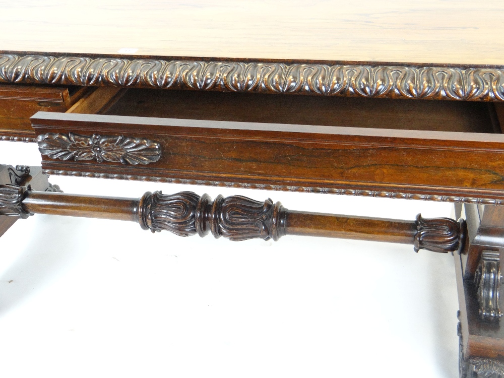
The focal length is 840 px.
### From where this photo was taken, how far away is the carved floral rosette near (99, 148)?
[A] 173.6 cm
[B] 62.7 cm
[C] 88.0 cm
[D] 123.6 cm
[D]

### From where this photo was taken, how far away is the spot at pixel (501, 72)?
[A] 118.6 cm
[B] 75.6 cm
[A]

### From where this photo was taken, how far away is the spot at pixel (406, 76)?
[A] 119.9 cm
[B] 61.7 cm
[A]

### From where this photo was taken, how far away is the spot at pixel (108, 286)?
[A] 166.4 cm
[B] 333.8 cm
[A]

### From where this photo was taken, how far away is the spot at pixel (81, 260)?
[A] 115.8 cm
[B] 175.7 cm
[B]

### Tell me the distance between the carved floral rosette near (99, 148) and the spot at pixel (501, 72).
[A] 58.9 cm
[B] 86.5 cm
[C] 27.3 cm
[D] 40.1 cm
[A]

